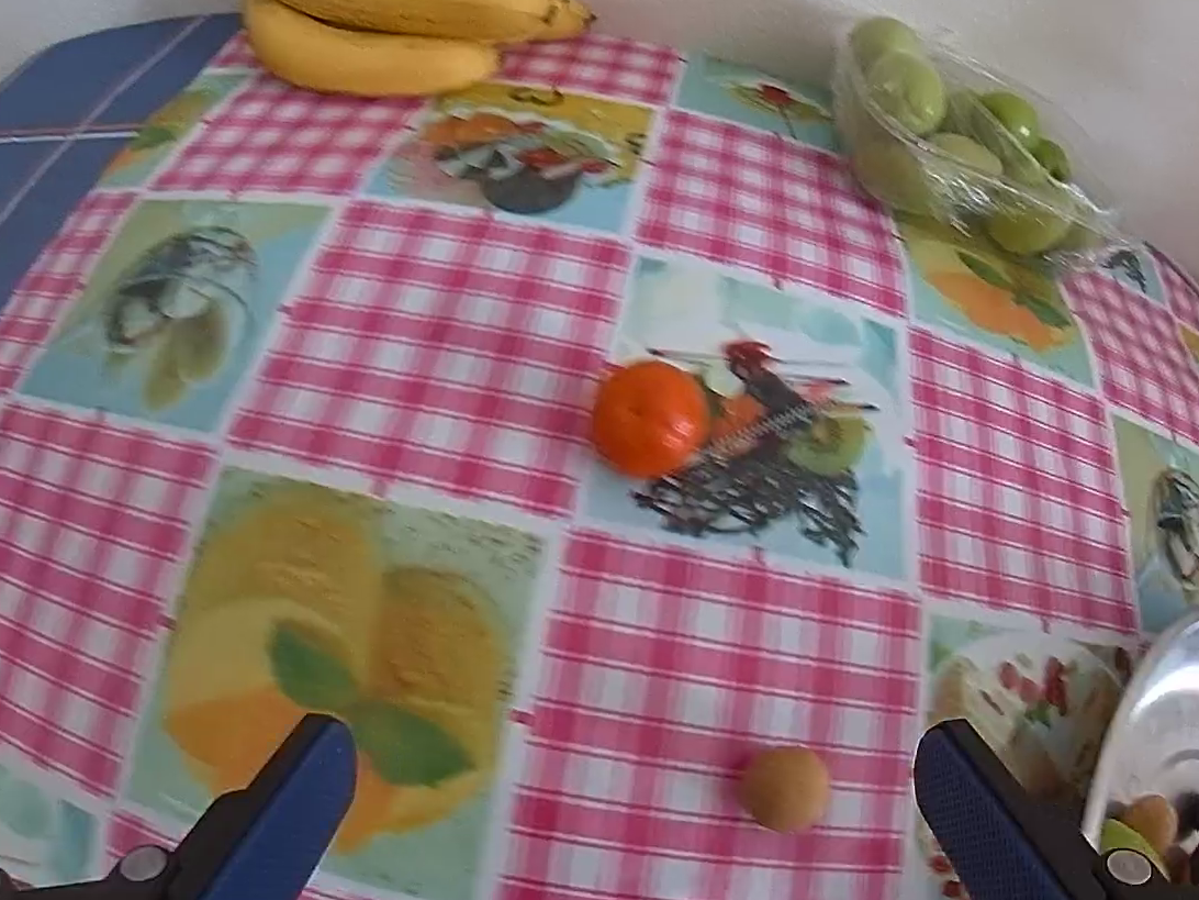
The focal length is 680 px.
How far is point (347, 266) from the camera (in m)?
0.24
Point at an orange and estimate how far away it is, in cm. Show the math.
Pixel: (651, 415)
Edges: (592, 431), (707, 407)
Apparent size = √((707 − 592)² + (431 − 407)²) = 117 px
Actual size ≈ 3.6 cm
Distance = focal length × actual size ÷ apparent size = 680 × 3.6 ÷ 117 = 20.9 cm
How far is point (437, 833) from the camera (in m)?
0.17
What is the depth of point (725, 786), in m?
0.19
